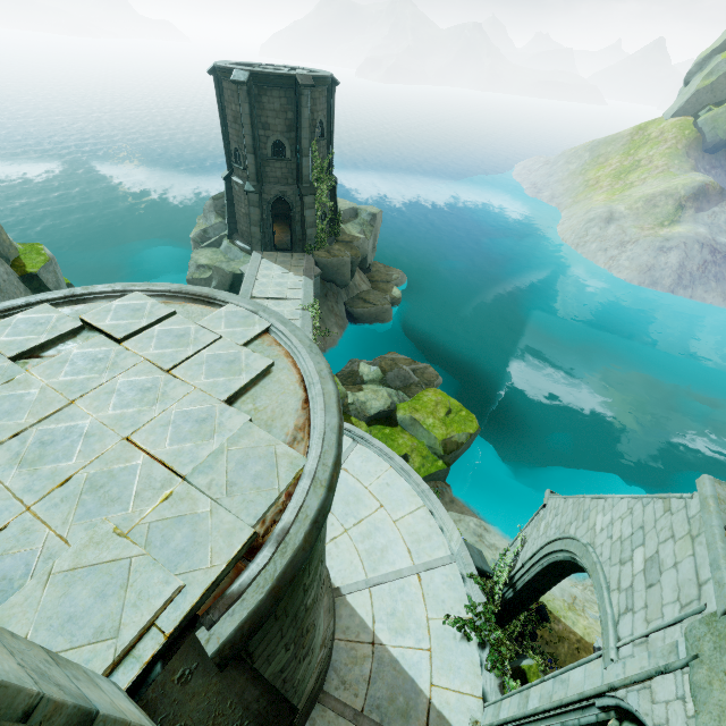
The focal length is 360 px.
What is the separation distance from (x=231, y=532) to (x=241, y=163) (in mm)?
25321

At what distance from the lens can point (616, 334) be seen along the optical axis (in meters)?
36.2

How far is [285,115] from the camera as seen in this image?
2066 centimetres

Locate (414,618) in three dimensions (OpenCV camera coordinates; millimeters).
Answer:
(1365, 6766, 9602)

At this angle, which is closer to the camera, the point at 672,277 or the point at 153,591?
the point at 153,591

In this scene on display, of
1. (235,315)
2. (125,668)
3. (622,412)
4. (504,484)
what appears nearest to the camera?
(125,668)

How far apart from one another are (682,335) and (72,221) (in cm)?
8389

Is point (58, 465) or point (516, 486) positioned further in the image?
point (516, 486)

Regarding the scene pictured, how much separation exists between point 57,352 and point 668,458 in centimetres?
3747

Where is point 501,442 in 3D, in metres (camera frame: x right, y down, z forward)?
(10.78, 6.21, 28.17)

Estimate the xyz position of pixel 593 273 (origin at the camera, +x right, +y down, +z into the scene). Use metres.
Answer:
(25.70, -9.91, 40.41)

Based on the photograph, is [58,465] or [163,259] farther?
[163,259]

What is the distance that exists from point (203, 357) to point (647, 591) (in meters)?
6.42

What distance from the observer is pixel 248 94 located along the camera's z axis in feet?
64.5

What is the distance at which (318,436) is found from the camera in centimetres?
399

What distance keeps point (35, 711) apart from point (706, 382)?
44326mm

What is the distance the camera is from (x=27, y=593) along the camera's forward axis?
2.63m

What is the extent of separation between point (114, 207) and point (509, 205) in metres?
68.6

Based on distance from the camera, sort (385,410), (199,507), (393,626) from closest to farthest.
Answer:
1. (199,507)
2. (393,626)
3. (385,410)

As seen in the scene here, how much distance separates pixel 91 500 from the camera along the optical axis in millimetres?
3246

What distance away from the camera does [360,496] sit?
12.1 metres

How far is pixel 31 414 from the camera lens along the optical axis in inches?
152

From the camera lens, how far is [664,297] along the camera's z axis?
36.8 meters
